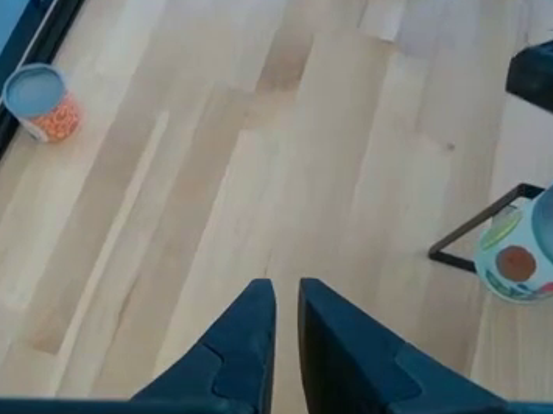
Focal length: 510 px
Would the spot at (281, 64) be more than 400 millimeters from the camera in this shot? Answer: yep
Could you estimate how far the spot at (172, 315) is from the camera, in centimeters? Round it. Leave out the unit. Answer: 50
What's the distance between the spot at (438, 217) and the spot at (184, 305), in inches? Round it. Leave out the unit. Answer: 11
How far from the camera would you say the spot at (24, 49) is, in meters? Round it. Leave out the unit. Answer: 0.96
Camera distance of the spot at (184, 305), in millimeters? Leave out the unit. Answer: 501
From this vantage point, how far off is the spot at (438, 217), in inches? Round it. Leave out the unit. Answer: 22
